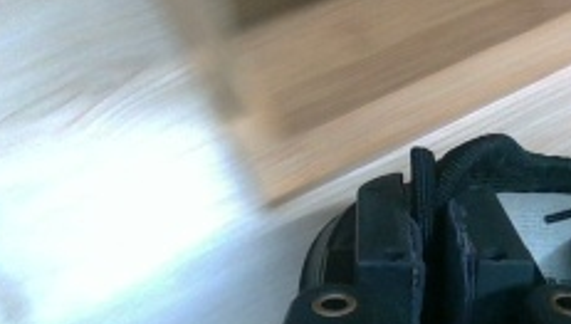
Depth reading at the surface at 258,241? (in cm)
Answer:
Estimated at 21.1 centimeters.
For this image, determine the depth of the surface at 95,305. (in cm)
Answer:
The camera is 20.5 centimeters from the surface at 95,305.
Which is closer: the surface at 394,196, the surface at 18,35?
Answer:
The surface at 394,196 is nearer.
For this image, determine the depth of the surface at 317,171. (in cm)
Answer:
About 21.2 centimeters from the camera.
Please tell me the depth of the surface at 401,21 as seen from the camera. (in cm)
Answer:
About 24.4 centimeters from the camera.
